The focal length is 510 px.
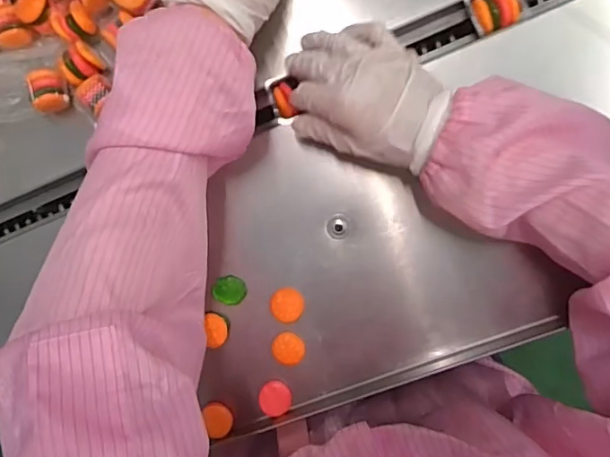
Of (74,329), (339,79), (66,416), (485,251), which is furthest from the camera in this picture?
(485,251)

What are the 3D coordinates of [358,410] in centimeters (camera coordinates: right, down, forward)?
(5.3, 18.1, 50.9)

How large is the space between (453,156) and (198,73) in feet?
0.554

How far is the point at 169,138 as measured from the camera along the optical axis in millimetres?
318

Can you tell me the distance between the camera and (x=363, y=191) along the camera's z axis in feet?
1.379

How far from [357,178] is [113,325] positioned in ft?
0.738

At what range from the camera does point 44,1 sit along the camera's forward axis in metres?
0.416

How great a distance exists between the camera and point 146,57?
31.3cm

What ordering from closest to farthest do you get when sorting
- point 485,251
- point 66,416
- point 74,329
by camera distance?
point 66,416
point 74,329
point 485,251

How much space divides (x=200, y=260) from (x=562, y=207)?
0.245 m

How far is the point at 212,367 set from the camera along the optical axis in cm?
45.1

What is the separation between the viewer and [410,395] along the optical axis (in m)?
0.502

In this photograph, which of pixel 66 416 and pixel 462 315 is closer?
pixel 66 416

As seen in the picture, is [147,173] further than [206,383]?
No

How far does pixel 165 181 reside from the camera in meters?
0.321

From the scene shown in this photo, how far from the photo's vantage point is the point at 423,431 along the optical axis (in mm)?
343

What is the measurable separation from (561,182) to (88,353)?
293mm

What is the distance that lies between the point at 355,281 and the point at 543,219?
6.07 inches

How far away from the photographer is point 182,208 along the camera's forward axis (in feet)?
1.103

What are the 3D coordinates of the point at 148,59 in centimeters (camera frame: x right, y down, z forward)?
(-9.7, -10.5, 31.4)

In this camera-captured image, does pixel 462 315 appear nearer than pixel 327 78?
No

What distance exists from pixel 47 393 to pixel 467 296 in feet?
1.038

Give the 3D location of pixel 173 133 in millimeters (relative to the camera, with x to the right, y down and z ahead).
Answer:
(-83, -60, 319)
